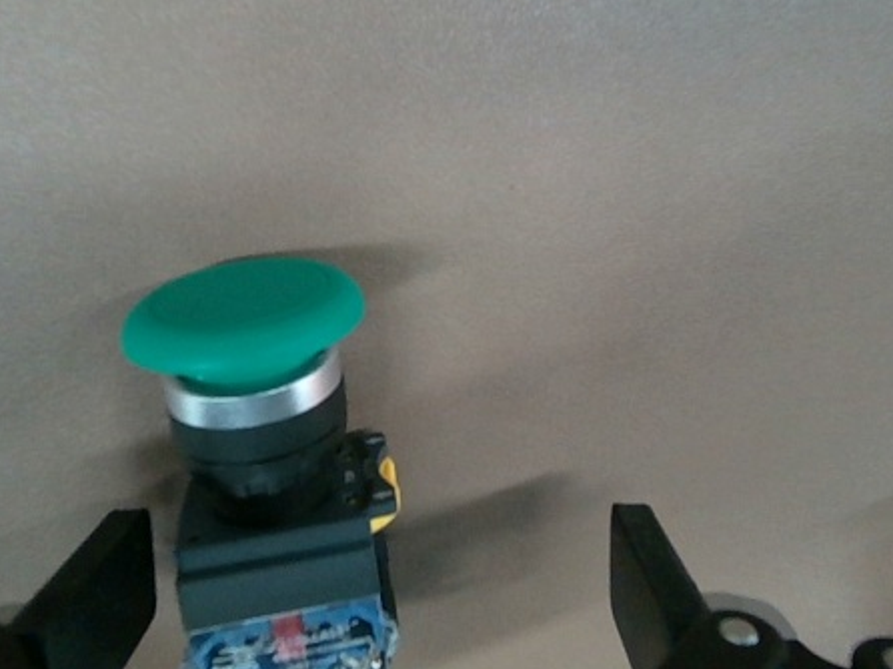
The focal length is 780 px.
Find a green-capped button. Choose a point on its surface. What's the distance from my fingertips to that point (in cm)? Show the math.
Where the fingertips would meet: pixel (386, 524), depth ≈ 16.4 cm
Green-capped button: pixel (239, 327), depth ≈ 12.4 cm
Forward = object depth - fingertip depth = 12.4 - 16.4 = -4.0 cm
Right of the fingertips ≈ -2.1 cm
Down from the fingertips ≈ -4.7 cm
Distance = √(forward² + right² + down²) = √((-4.0)² + (-2.1)² + (-4.7)²) = 6.5 cm
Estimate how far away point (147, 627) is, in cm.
14.9
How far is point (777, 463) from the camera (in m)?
0.17
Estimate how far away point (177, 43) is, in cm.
13.5
